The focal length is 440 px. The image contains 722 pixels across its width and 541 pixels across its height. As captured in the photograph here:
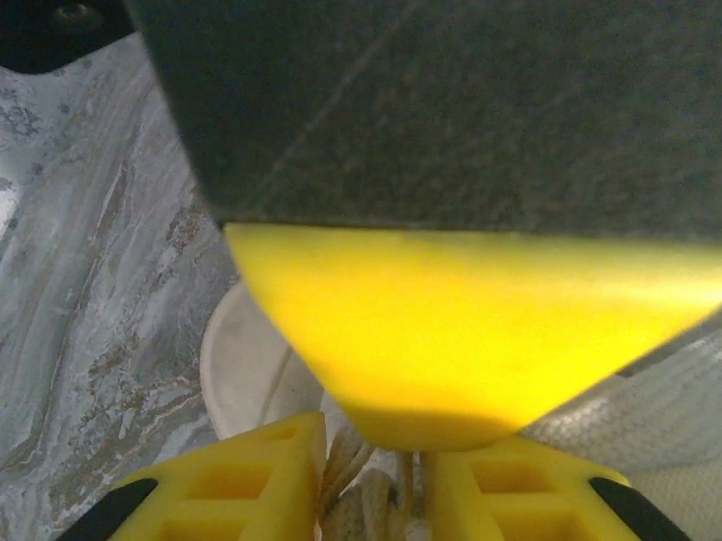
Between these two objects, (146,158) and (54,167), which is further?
(54,167)

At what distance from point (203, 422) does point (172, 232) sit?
0.12m

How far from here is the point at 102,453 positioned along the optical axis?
0.771 ft

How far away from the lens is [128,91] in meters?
0.36

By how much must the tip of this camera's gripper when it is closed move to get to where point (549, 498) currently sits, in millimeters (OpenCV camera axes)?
(23, -5, -34)

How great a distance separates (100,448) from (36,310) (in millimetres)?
131

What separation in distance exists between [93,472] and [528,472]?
0.25 m

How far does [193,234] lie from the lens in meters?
0.26

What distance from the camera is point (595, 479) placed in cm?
6.2

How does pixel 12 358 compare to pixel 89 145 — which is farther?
pixel 89 145

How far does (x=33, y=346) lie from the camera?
0.29 meters

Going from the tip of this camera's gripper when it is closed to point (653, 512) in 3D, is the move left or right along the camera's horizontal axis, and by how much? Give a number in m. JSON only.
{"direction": "right", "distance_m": 0.035}

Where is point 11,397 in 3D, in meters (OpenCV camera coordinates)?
(-0.231, 0.082, 0.285)

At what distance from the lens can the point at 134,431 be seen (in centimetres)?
23.0

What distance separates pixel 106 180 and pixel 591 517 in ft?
1.19

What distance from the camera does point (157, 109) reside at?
0.33 meters

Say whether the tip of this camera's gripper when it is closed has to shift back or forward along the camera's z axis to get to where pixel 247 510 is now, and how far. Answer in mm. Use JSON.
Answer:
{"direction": "back", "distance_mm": 35}

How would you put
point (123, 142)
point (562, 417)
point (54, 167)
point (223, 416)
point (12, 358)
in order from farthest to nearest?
point (54, 167) → point (123, 142) → point (12, 358) → point (223, 416) → point (562, 417)

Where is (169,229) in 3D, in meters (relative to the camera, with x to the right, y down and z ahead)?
(-0.122, -0.026, 0.274)

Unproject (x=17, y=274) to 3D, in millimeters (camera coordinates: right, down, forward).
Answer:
(-266, 2, 334)

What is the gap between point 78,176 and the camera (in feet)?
1.13

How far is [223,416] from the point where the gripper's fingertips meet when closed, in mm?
78

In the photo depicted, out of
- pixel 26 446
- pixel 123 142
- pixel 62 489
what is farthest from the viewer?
pixel 123 142

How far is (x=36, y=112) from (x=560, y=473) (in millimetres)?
483

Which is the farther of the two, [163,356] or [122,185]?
[122,185]

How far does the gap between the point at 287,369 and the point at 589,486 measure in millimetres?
101

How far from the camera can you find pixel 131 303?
0.873 ft
